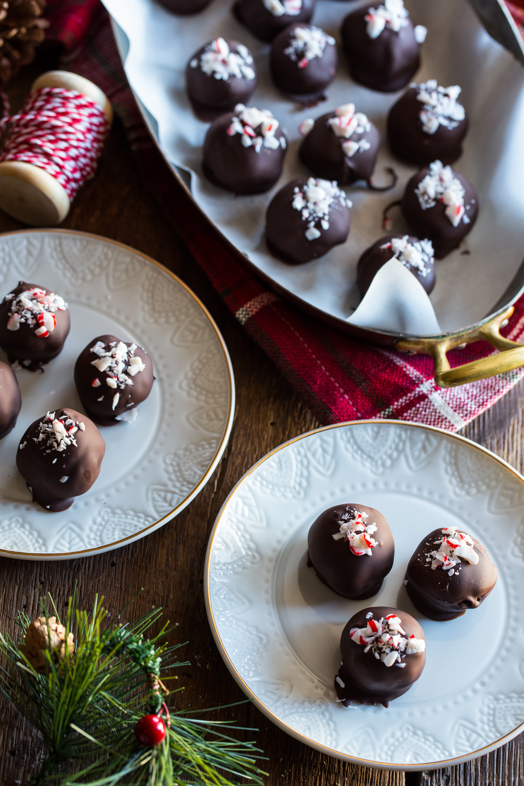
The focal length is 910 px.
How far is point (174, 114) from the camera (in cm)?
51.7
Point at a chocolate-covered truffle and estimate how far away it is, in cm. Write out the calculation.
Position in the image: (379, 656)
Edge pixels: (346, 706), (403, 611)
Span in pixels = sqrt((403 - 346)**2 + (706 - 611)**2) = 111 px
Actual span ~ 4.4 cm
Distance = focal length * actual span / span in pixels = 910 * 4.4 / 111 = 36.1 cm
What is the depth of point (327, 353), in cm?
47.1
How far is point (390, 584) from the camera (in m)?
0.407
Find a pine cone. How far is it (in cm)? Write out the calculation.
Position in the image: (45, 641)
Edge pixels: (28, 660), (62, 625)
Span in pixels = sqrt((62 - 28)**2 + (660 - 625)**2) = 49 px
Actual span ~ 1.9 cm
Distance = focal length * actual span / span in pixels = 910 * 1.9 / 49 = 35.3 cm
